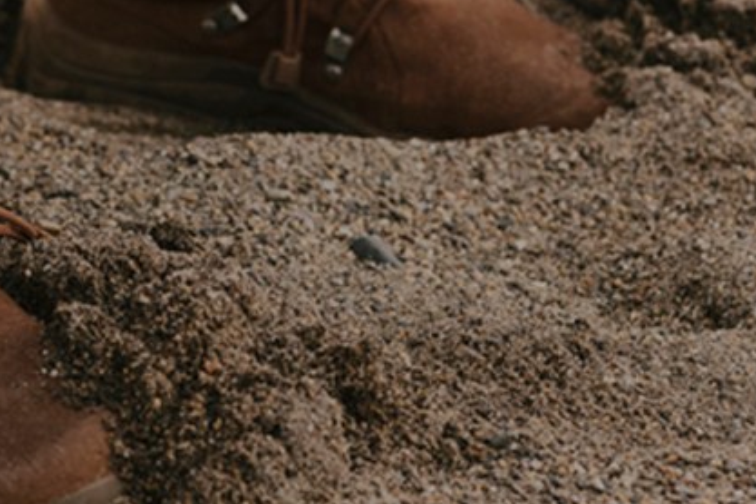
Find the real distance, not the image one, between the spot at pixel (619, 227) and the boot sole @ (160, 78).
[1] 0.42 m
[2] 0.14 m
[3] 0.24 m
3
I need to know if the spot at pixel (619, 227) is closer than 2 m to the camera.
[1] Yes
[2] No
1
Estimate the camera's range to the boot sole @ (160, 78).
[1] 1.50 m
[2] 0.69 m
1
